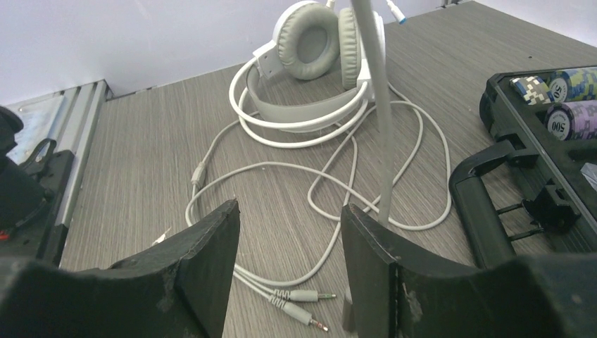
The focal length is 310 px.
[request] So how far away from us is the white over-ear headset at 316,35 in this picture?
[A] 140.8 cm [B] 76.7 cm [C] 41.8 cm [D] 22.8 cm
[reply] [C] 41.8 cm
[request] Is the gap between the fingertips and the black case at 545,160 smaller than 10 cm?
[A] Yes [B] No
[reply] [B] No
